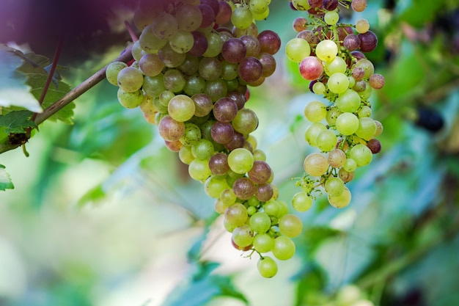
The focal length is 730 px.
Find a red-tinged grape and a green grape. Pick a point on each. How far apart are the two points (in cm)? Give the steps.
Red-tinged grape: at (250, 69), depth ≈ 41.2 cm
Green grape: at (181, 108), depth ≈ 40.6 cm
Difference across the image ≈ 4.5 cm
Depth difference = 41.2 - 40.6 = 0.6 cm
Total distance = sqrt(difference across the image^2 + depth difference^2) = sqrt(4.5^2 + 0.6^2) = 4.5 cm
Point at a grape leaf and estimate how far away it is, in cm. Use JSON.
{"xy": [39, 82], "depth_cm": 46.4}
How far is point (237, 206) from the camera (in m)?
0.437
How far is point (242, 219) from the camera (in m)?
0.435
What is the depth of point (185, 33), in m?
0.395
